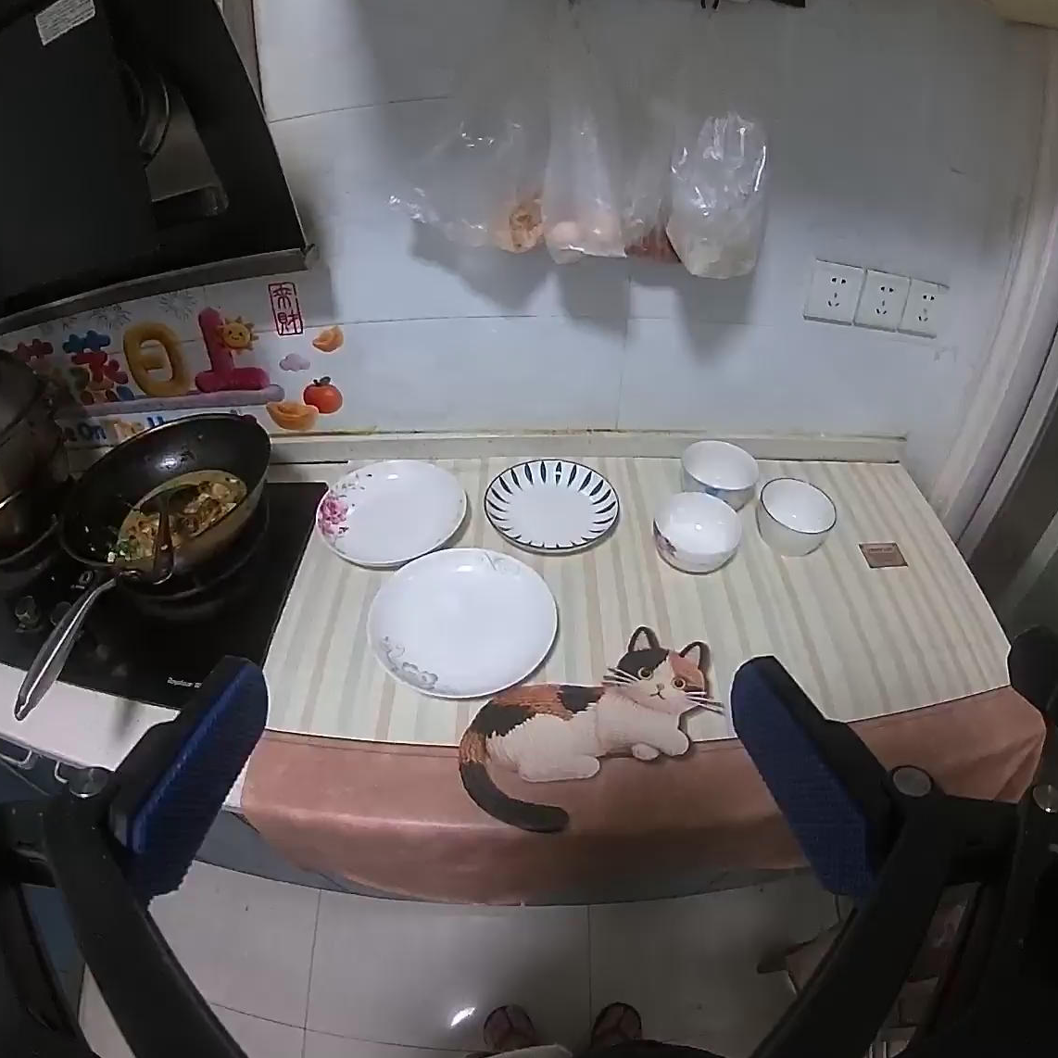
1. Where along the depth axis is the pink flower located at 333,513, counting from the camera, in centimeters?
Close to 78.1 cm.
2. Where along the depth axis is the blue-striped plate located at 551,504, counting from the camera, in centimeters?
Close to 79.7 cm.
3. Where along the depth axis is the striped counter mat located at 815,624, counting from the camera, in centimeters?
Close to 62.0 cm.
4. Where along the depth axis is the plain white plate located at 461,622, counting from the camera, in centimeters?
Close to 65.4 cm.
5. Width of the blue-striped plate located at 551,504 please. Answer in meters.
The blue-striped plate located at 551,504: about 0.188 m.
